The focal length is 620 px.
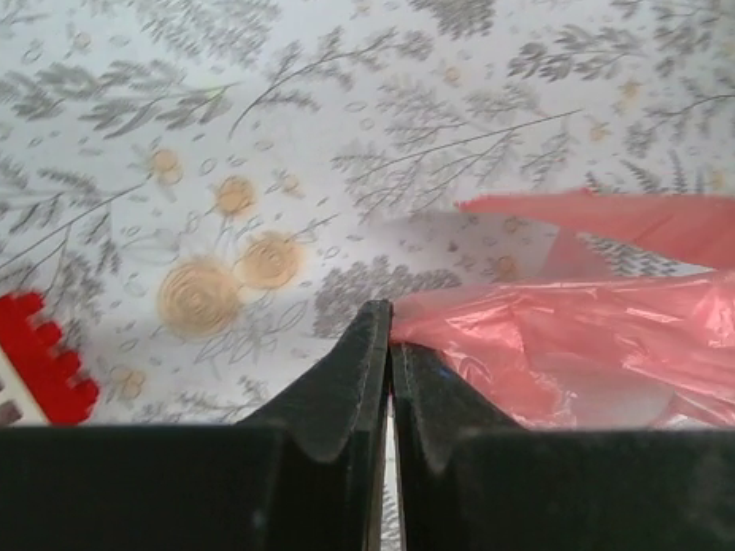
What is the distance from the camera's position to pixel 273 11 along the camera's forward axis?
1.069 feet

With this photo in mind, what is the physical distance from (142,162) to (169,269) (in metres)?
0.054

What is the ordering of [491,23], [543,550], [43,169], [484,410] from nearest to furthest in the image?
[543,550] < [484,410] < [43,169] < [491,23]

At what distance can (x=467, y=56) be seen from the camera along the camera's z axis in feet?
1.189

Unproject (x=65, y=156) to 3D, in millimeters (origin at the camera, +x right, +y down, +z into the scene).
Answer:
(-143, -57, 299)

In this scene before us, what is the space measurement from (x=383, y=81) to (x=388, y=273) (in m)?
0.108

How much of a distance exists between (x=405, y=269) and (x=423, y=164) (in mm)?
61

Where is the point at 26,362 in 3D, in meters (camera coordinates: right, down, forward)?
(-0.144, 0.037, 0.270)

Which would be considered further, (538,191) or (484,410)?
(538,191)

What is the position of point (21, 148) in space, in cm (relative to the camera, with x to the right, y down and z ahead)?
(-16.1, -5.9, 29.3)

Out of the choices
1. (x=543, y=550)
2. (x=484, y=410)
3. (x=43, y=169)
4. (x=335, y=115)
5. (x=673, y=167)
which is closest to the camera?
(x=543, y=550)

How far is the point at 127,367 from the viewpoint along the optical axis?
31.3 cm

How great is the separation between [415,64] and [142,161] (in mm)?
159

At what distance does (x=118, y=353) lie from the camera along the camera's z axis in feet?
1.021

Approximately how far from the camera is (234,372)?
32.9 centimetres

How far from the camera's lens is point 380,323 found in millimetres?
128

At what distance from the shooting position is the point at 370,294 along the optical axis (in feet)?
1.150

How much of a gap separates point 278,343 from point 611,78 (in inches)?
10.73

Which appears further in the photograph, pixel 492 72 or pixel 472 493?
pixel 492 72

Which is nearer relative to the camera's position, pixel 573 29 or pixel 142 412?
pixel 142 412

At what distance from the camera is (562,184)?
0.387 m

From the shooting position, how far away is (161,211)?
31.4cm

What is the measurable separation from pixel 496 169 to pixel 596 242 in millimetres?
82
